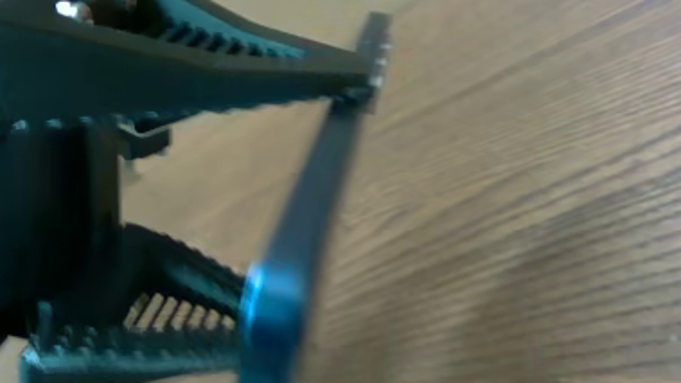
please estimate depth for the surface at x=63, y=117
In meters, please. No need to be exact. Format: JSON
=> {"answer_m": 0.10}
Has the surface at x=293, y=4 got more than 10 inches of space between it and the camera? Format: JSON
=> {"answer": true}
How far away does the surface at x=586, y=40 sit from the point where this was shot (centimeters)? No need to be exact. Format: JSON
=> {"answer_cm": 35}
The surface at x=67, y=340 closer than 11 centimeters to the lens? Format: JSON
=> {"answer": false}
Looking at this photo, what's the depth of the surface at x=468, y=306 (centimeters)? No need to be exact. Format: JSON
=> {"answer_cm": 30}
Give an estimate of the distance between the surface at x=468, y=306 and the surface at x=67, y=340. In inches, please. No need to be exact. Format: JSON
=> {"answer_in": 8}
